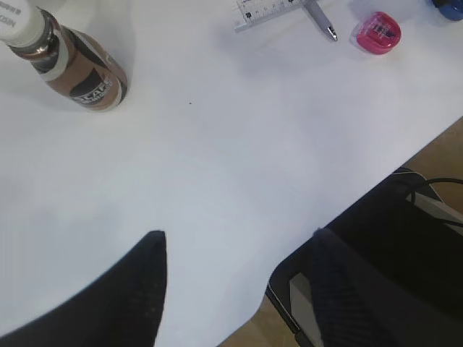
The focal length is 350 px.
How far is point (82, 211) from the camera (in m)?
0.38
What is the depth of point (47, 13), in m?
0.25
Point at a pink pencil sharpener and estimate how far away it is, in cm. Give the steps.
Pixel: (380, 34)
Edge pixels: (365, 21), (392, 48)
Span in the image = √((392 - 365)² + (48 - 21)²) = 38 px
True span ≈ 4.1 cm
Distance from the camera = focal length × true span / span in the image = 350 × 4.1 / 38 = 37.8 cm
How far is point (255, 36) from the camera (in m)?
0.40
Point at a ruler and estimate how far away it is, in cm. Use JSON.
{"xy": [251, 12], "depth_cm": 39.7}
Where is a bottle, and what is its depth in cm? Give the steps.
Pixel: (73, 64)
Edge pixels: (44, 80), (73, 29)
Span in the image = √((73 - 44)² + (80 - 29)²) = 59 px
True span ≈ 4.7 cm
Distance from the camera = focal length × true span / span in the image = 350 × 4.7 / 59 = 27.9 cm
